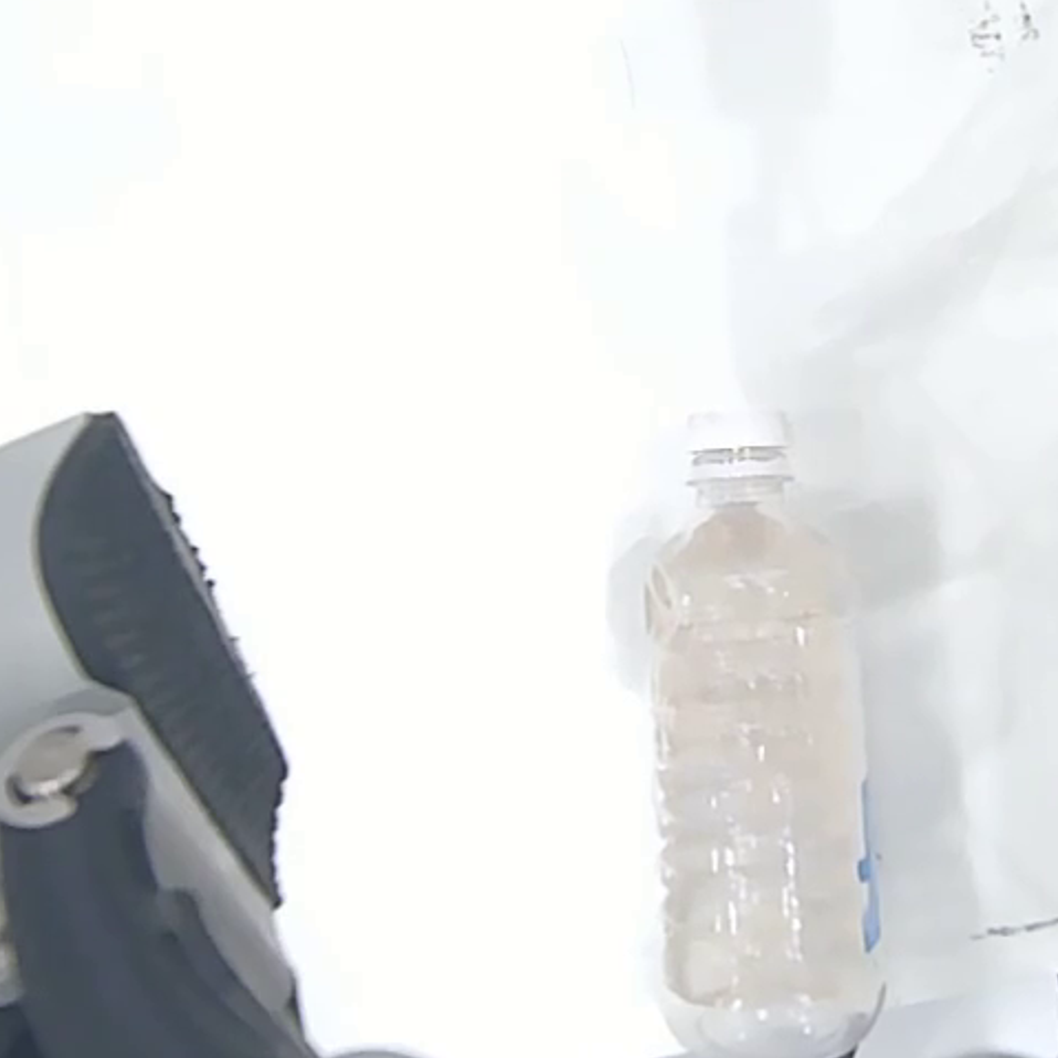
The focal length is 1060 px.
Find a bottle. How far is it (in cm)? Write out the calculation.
Pixel: (754, 657)
Opposite edges: (749, 411), (775, 1055)
Size in the image = sqrt((775 - 749)**2 + (1055 - 411)**2) = 645 px
True size ~ 17.1 cm
Depth = focal length * true size / size in the image = 1060 * 17.1 / 645 = 28.1 cm
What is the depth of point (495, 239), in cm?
34.5
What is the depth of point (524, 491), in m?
0.34
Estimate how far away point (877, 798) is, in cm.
34.7
